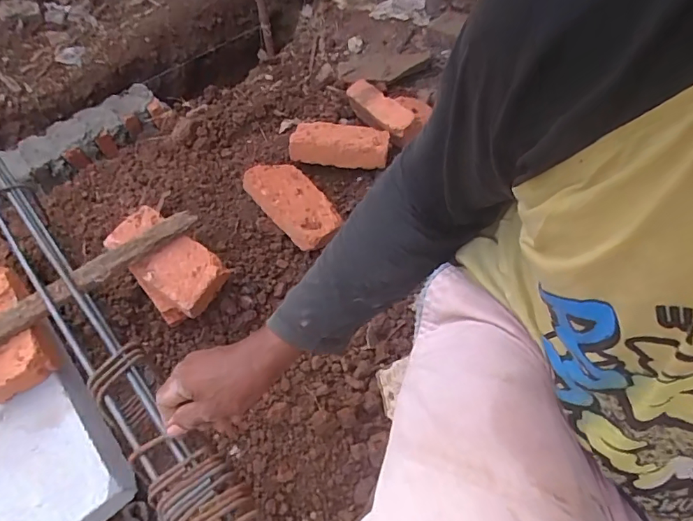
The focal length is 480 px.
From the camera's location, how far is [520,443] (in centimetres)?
27.2

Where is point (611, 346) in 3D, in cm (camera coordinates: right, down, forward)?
(12.6, 4.1, 23.0)

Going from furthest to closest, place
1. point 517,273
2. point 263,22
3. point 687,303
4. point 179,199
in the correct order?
point 263,22 → point 179,199 → point 517,273 → point 687,303

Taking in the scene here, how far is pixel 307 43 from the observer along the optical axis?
125.8 cm

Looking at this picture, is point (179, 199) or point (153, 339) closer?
point (153, 339)

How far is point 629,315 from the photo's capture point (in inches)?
8.47

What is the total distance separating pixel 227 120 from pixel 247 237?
23.7 centimetres

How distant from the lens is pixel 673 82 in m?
0.165

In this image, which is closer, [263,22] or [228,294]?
[228,294]

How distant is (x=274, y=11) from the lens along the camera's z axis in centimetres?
148.3

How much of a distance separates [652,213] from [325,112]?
747 millimetres

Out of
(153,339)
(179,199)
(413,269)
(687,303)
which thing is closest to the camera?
(687,303)

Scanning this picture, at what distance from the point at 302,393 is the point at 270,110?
1.634 feet

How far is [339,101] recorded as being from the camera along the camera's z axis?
913 millimetres

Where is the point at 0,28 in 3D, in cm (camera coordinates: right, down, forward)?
(-101.4, -67.9, 137.3)

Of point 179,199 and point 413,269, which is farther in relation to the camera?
point 179,199

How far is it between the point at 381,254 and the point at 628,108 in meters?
0.265

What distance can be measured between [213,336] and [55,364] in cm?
19.6

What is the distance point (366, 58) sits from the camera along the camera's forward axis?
3.637 ft

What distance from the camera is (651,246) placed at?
19.0 cm

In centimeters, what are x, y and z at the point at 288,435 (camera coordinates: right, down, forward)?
(-7.8, 23.3, 65.6)

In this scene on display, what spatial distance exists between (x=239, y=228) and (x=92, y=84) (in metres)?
0.941

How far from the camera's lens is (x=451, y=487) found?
25.1 cm
